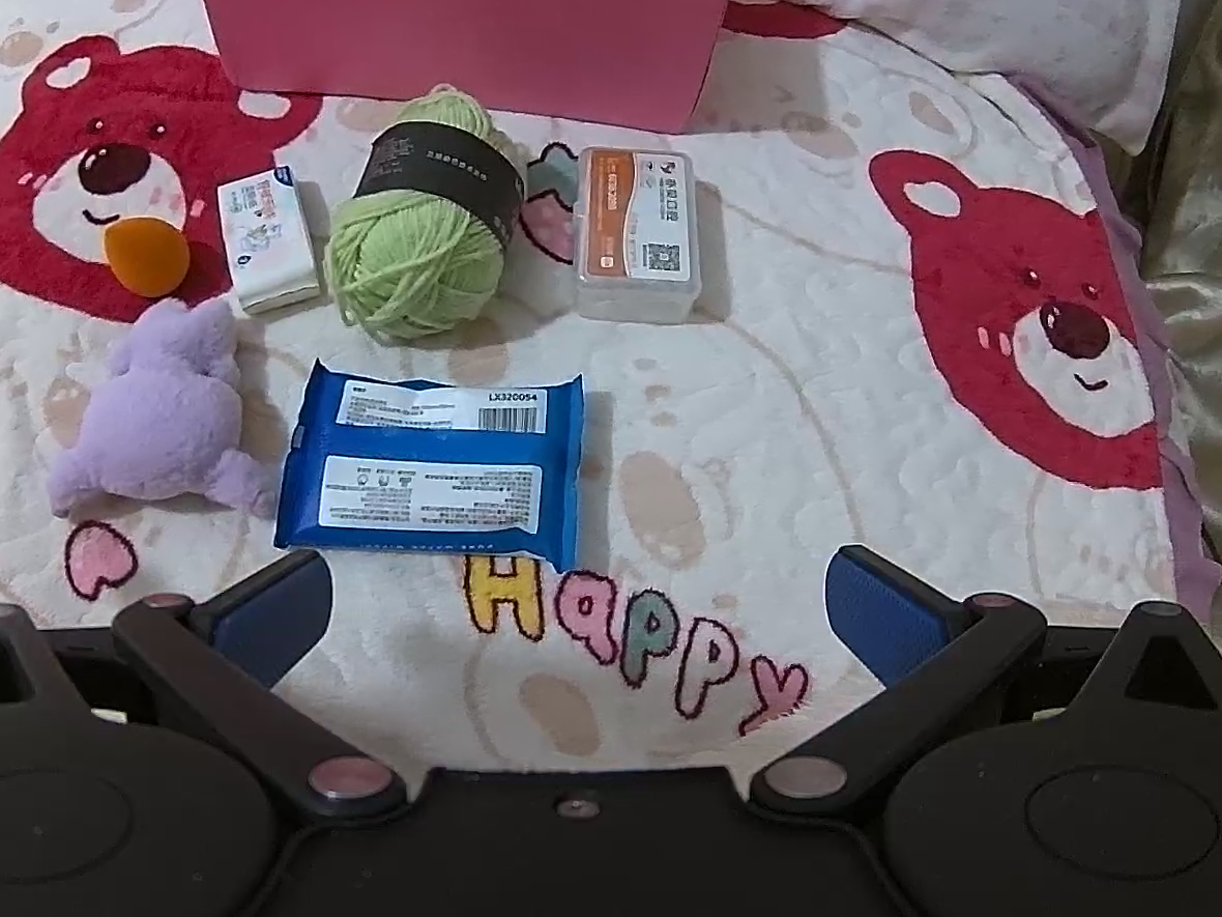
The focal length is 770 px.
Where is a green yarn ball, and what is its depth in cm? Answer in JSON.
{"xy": [419, 230], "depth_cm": 30.8}
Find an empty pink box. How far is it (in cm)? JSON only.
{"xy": [466, 18], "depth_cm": 36.2}
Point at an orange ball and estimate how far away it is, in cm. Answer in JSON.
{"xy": [147, 253], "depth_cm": 33.5}
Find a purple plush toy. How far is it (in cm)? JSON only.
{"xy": [161, 417], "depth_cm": 28.4}
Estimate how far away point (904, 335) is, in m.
0.378
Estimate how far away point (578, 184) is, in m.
0.409
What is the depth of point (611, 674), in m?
0.291
